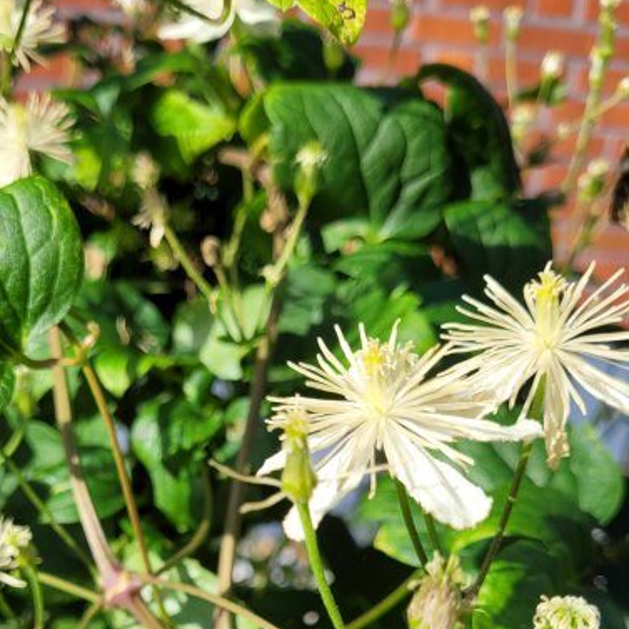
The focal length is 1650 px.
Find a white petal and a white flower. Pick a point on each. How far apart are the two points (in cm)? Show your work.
White petal: pixel (436, 484), depth ~ 21.6 cm
White flower: pixel (391, 429), depth ~ 22.5 cm
Offset in the image plane ~ 0.9 cm
Depth offset = 22.5 - 21.6 = 0.9 cm
Straight-line distance = sqrt(offset in the image plane**2 + depth offset**2) = sqrt(0.9**2 + 0.9**2) = 1.3 cm
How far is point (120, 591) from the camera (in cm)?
27.2
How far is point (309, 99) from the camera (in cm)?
29.3
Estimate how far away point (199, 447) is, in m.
0.288
